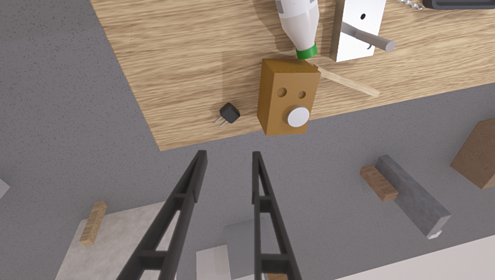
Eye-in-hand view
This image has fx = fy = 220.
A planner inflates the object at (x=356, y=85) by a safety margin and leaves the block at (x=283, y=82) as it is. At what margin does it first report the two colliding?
About 1.8 cm
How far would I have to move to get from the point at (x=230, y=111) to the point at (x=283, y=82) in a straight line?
About 10.7 cm
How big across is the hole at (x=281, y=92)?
About 1.6 cm
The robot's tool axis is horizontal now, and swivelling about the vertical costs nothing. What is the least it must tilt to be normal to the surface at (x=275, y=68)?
About 0 deg
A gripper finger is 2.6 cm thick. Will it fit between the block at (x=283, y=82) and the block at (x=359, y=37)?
Yes
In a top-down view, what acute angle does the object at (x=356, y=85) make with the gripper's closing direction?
About 22 deg
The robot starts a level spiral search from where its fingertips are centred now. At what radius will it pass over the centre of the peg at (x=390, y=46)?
About 23.0 cm
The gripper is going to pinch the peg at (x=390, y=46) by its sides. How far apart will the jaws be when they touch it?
About 1.3 cm
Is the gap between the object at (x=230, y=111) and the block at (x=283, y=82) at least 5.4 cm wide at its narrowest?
No
